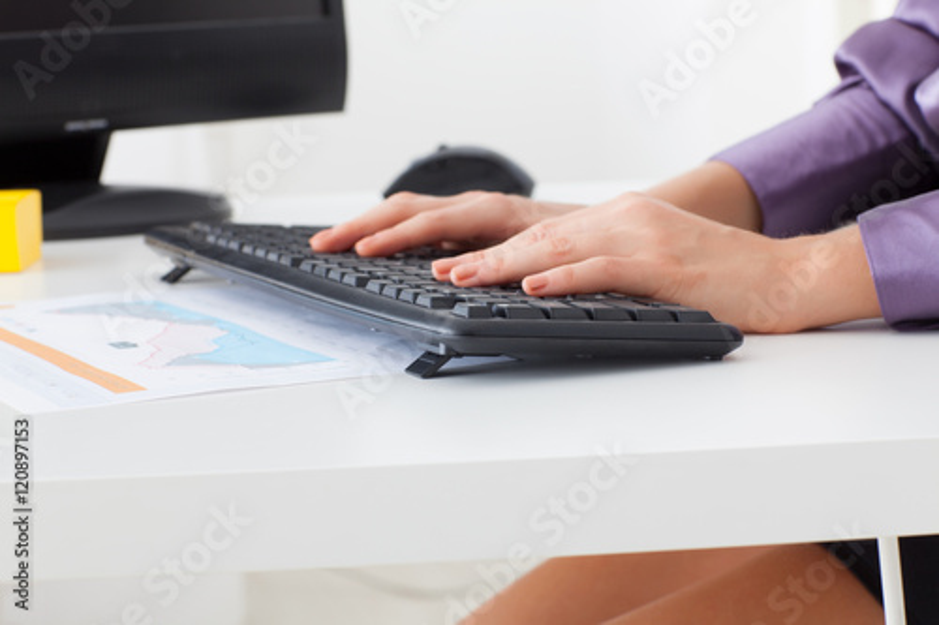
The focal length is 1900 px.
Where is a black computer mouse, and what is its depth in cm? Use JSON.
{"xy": [462, 173], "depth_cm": 160.5}
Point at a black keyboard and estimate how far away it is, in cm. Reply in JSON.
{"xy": [440, 303], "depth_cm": 98.9}
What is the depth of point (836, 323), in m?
1.10
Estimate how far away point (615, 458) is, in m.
0.85
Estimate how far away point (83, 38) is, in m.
1.68
